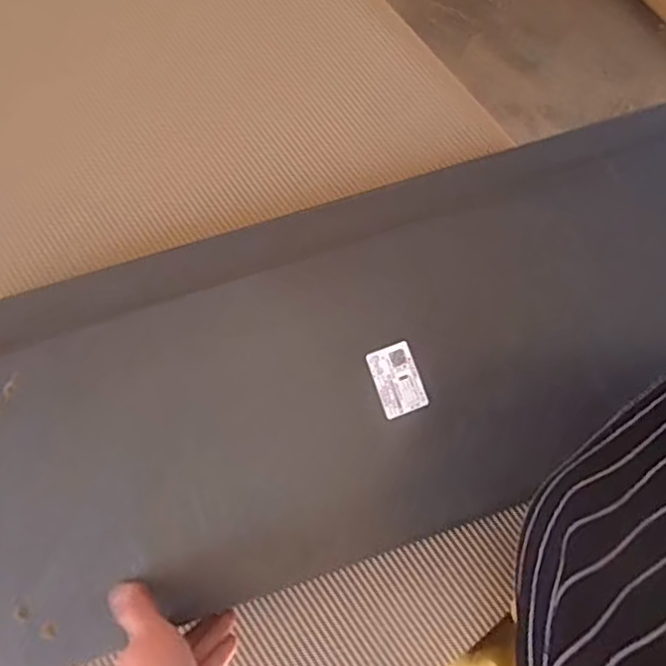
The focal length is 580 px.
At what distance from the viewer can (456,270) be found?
1.872 feet

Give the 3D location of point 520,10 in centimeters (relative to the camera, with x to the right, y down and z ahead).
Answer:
(51.7, -88.0, 141.2)

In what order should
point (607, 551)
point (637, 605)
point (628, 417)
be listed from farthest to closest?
point (628, 417) → point (607, 551) → point (637, 605)

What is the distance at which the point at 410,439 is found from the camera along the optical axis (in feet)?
1.778

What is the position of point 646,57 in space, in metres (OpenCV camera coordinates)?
(0.843, -0.734, 1.375)

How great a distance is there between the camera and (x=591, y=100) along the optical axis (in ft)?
4.622

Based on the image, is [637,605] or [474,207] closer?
[637,605]

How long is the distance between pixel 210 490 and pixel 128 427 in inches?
3.69

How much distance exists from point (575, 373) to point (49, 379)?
0.481 m

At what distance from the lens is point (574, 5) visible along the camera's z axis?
1.386 meters

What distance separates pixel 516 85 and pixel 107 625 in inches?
56.68

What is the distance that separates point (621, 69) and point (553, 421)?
1300 mm

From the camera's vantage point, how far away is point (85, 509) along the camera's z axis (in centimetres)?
56.9

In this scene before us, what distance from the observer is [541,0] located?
139.9 cm

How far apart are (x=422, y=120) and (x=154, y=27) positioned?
1.357ft

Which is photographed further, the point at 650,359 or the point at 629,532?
the point at 650,359

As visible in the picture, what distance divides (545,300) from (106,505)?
1.444 ft

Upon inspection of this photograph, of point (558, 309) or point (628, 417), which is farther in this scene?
point (558, 309)

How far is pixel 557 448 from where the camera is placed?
512mm

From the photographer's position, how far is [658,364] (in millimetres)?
535

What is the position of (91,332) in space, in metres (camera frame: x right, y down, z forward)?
(-0.221, -0.008, 0.575)

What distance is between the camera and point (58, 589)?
0.561m

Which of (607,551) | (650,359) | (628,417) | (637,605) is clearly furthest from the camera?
(650,359)
